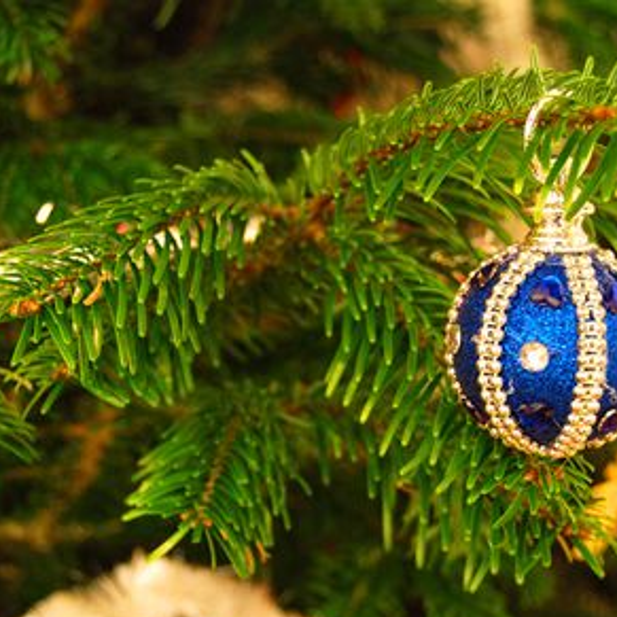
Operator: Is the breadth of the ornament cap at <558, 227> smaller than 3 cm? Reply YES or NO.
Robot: YES
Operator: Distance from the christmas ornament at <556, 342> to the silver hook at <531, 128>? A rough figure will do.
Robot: roughly 7 cm
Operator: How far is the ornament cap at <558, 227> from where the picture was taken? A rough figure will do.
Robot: roughly 51 cm
